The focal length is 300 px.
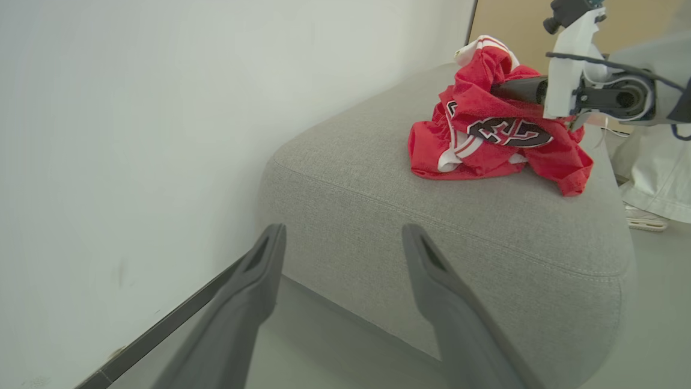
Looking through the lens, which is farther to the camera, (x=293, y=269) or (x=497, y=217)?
(x=293, y=269)

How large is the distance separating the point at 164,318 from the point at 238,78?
447 millimetres

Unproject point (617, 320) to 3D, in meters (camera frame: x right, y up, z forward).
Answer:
(0.282, -0.131, 0.289)

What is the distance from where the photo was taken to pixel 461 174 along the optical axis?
0.366m

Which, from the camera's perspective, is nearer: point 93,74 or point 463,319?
point 463,319

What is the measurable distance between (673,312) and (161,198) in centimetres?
105.7

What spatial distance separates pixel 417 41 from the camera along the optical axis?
1.017 m

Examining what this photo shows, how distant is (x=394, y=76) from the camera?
967mm

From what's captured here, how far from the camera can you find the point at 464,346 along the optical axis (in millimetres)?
63

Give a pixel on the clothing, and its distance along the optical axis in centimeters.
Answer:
(482,145), 34.7 centimeters

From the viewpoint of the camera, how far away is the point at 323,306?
0.613 m

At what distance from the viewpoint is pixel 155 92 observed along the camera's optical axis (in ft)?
1.280

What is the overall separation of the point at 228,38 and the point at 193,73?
0.079 m

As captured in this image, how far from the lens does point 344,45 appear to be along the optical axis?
0.686 meters

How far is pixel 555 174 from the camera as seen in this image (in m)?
0.343

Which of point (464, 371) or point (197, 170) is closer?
point (464, 371)

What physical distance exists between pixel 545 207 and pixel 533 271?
7.9 centimetres

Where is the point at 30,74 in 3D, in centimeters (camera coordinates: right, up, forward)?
(-32.0, 12.2, 28.1)
